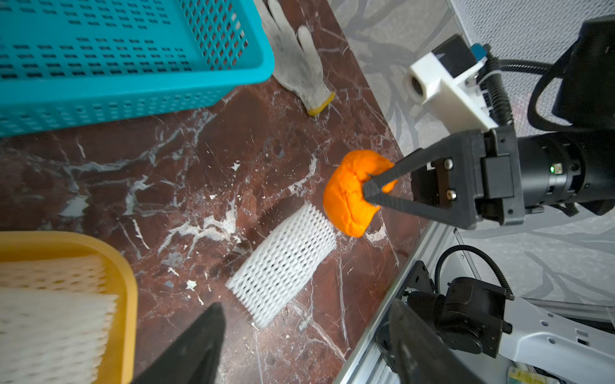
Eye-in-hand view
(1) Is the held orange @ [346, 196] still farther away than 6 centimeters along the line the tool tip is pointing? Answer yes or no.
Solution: Yes
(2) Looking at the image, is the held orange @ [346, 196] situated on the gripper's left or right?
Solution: right
